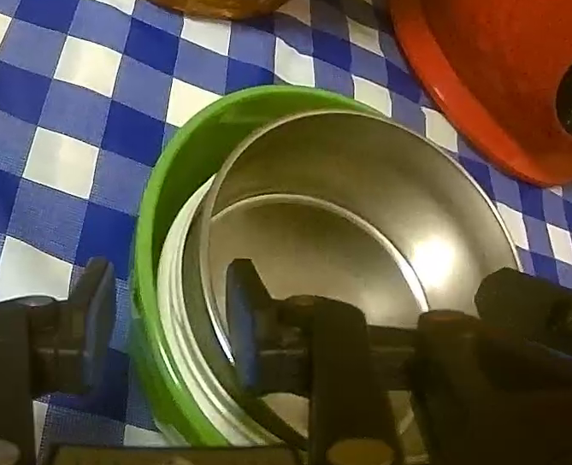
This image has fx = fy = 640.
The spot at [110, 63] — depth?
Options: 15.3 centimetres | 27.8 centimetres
27.8 centimetres
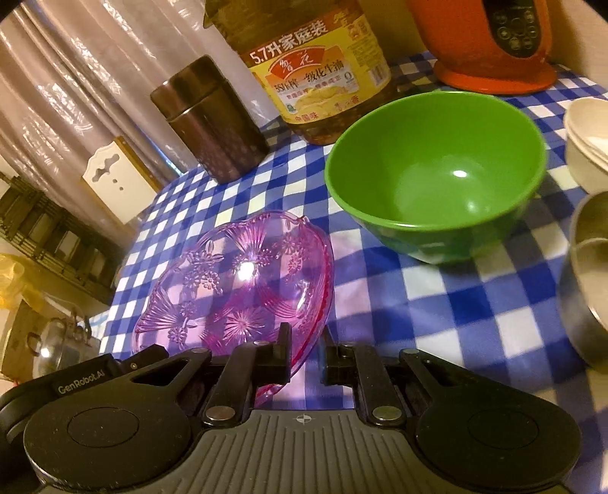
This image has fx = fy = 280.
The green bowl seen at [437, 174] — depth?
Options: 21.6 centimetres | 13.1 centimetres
21.6 centimetres
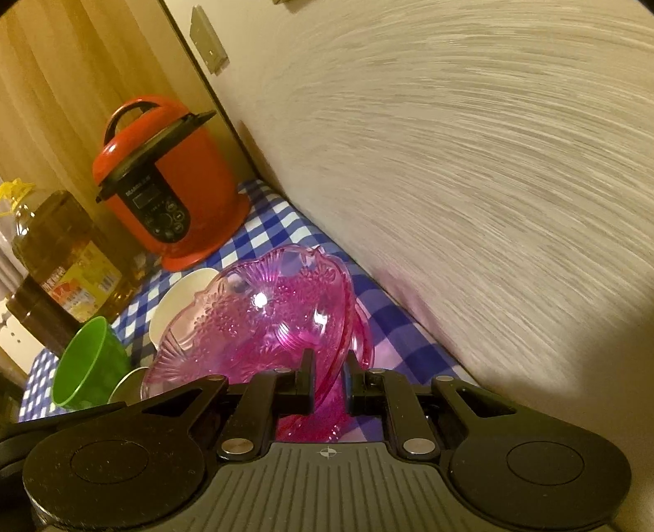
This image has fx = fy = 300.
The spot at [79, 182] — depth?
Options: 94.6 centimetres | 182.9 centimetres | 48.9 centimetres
48.9 centimetres
